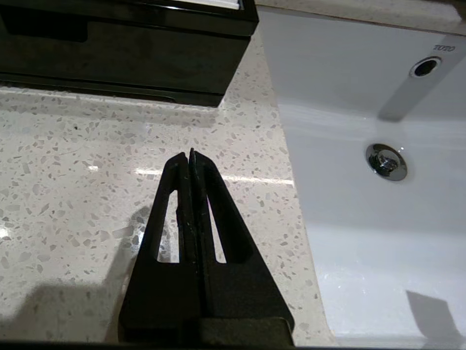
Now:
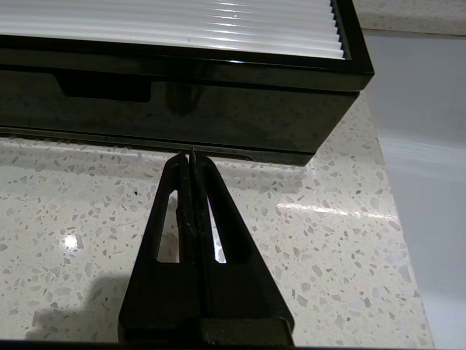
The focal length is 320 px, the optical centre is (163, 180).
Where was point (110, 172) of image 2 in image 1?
[51, 111]
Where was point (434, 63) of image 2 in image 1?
[319, 39]
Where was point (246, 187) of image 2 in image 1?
[170, 123]
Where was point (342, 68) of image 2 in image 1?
[237, 16]
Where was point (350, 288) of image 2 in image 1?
[251, 195]
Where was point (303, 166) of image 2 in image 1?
[216, 107]
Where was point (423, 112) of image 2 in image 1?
[314, 81]
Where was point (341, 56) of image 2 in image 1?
[237, 7]
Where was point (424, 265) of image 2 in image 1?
[316, 204]
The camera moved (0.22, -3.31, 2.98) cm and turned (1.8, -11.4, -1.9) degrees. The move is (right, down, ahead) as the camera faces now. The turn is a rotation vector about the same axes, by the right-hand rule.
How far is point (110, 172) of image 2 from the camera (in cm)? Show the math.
In image 1: (51, 111)
Lens distortion: small
Without the rotation = (51, 111) rotated by (-1.8, 11.4, 1.9) degrees = (121, 122)
Shift in y = 122 − 172 = -50 px
Pixels from centre = 122 − 180 = -58 px
Depth = (focal length × move down − pixels from centre × move ahead) / shift = (320 × (-3.31) − (-58) × 2.98) / (-50) = (-1059.2 − (-172.84)) / (-50) = -886.36 / (-50) = 17.7 cm
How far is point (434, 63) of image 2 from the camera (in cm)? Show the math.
In image 1: (319, 39)
Lens distortion: small
Without the rotation = (319, 39) rotated by (-1.8, 11.4, 1.9) degrees = (410, 40)
Shift in x = 410 − 434 = -24 px
Pixels from centre = 410 − 163 = 247 px
Depth = (focal length × move right − pixels from centre × move ahead) / shift = (320 × 0.22 − 247 × 2.98) / (-24) = (70.4 − 736.06) / (-24) = -665.66 / (-24) = 27.7 cm
